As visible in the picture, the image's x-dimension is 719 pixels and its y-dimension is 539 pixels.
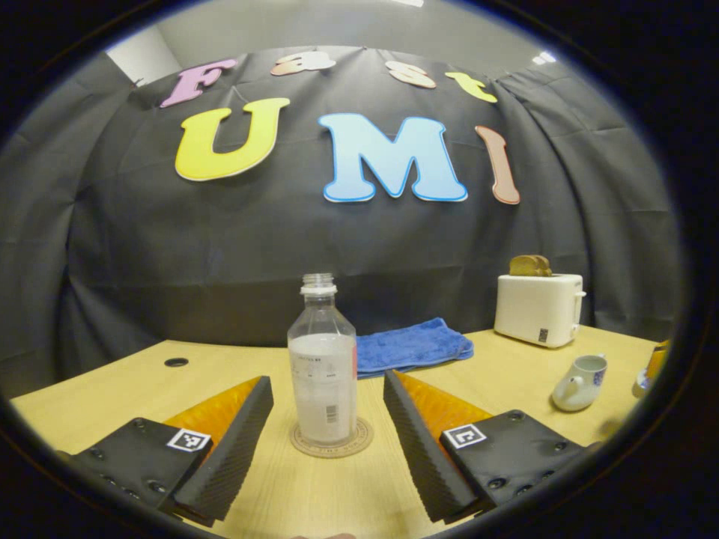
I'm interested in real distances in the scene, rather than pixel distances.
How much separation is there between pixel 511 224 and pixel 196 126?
1072 mm

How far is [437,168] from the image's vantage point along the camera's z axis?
1.967 ft

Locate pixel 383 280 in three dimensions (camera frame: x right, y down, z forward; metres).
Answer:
(0.058, 0.030, 0.579)

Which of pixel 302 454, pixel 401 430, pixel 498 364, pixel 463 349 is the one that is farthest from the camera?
pixel 463 349

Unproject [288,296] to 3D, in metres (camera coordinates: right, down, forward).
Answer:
(-0.168, 0.075, 0.550)

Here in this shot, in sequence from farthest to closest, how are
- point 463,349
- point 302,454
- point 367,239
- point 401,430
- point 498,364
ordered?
point 367,239 > point 463,349 > point 498,364 > point 302,454 > point 401,430

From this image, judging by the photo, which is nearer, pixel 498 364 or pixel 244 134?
pixel 498 364

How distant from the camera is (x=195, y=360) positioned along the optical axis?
1.421 ft

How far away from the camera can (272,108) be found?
1.785 ft

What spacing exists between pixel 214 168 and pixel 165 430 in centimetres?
69.1

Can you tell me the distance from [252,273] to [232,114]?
0.595m

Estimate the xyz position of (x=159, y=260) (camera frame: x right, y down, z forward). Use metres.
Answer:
(-0.543, -0.034, 0.489)

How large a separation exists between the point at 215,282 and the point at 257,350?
22.7 centimetres

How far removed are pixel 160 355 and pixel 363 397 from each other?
0.526 meters

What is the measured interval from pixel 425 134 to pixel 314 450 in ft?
2.775

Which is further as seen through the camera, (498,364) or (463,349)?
(463,349)

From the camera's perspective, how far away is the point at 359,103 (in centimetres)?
58.1

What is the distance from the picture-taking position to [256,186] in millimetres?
534

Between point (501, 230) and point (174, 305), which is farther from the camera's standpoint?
point (501, 230)

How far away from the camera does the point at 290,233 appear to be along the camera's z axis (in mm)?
546

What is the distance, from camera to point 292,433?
229mm

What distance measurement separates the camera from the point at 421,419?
87mm

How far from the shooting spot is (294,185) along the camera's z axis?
548mm
